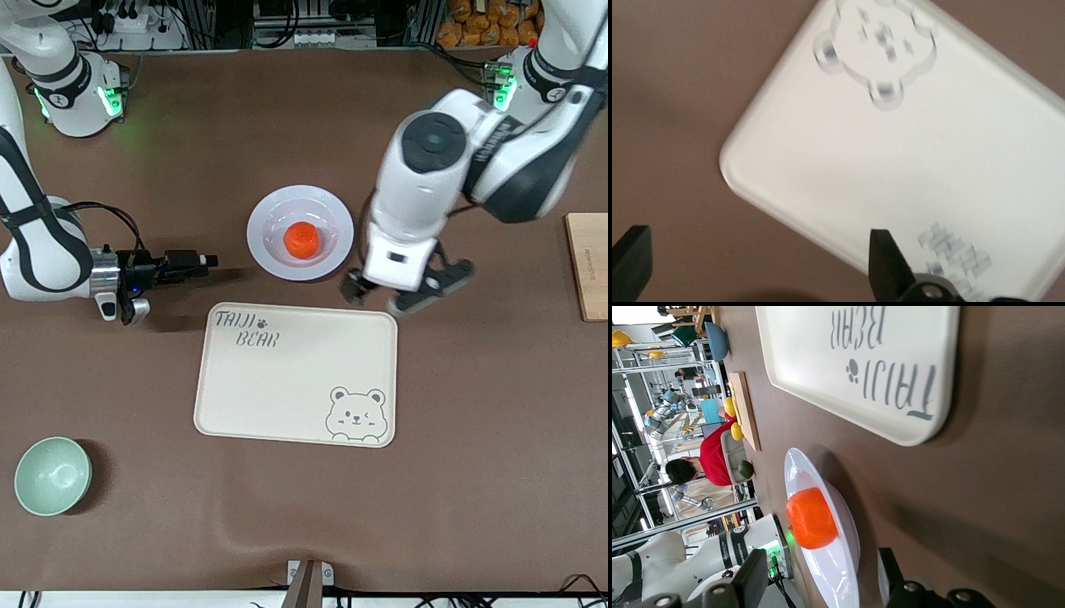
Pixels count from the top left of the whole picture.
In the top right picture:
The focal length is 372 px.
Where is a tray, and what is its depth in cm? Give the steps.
Position in the image: (925, 163)
Edges: (854, 266), (997, 52)
Size in pixels = √((997 - 854)² + (266 - 52)²) = 257 px
Physical size ≈ 27.3 cm
Distance = focal length × physical size / size in pixels = 372 × 27.3 / 257 = 39.5 cm
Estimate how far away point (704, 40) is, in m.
0.37
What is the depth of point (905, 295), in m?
0.10
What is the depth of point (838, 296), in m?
0.40
